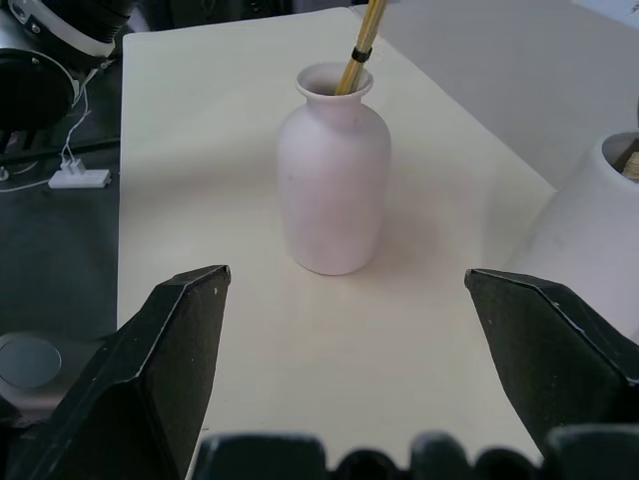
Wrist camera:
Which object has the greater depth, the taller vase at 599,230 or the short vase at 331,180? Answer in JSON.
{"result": "short vase"}

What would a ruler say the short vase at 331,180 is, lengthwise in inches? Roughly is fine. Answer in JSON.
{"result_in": 6}

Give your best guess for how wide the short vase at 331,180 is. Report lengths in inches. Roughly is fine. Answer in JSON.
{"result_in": 3}

